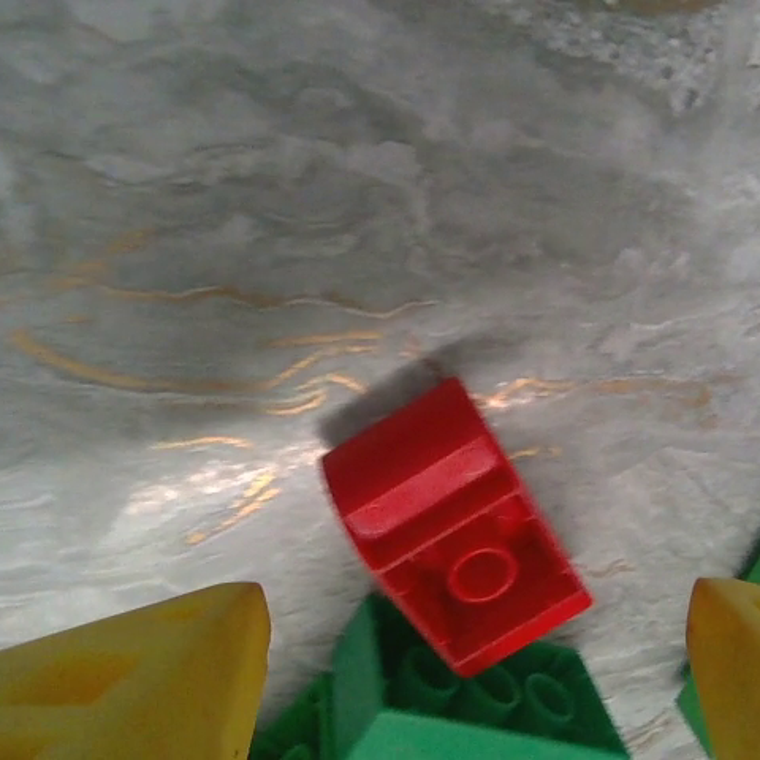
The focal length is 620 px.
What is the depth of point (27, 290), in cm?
10.2
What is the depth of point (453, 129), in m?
0.107
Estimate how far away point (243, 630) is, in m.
0.084
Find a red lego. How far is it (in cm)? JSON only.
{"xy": [439, 515], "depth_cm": 11.2}
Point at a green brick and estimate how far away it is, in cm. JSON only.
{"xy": [298, 735], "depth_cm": 14.5}
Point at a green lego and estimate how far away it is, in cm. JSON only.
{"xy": [401, 705], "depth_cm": 12.6}
